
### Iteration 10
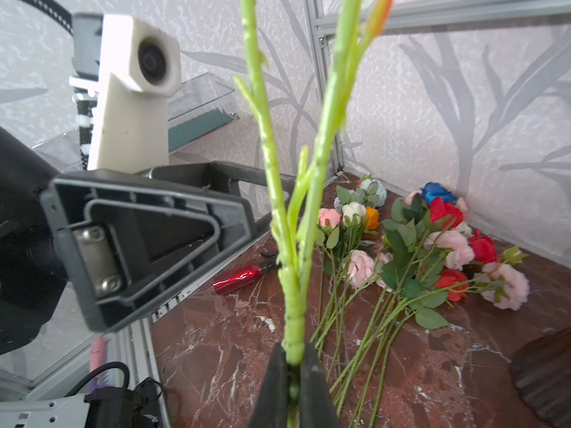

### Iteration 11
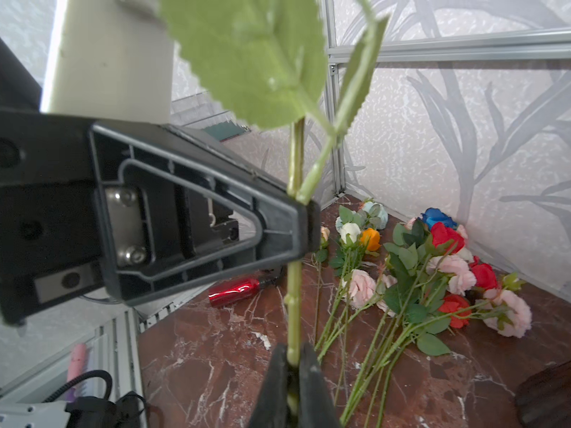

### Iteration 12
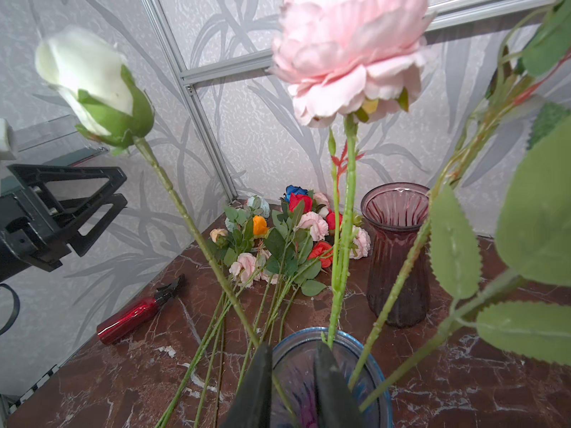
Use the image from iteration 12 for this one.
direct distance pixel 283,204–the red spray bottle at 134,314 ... 41.3 cm
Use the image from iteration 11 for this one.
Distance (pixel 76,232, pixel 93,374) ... 48.7 cm
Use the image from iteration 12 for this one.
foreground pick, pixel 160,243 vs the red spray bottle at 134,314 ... the red spray bottle at 134,314
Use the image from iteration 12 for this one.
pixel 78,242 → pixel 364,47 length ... 34.0 cm
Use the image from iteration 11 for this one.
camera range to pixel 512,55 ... 35.1 cm
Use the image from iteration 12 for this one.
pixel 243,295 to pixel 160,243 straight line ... 38.2 cm
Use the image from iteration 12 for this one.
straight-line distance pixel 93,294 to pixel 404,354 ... 74.0 cm
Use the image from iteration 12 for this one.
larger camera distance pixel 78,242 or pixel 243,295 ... pixel 243,295
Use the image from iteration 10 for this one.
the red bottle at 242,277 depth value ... 58.5 cm
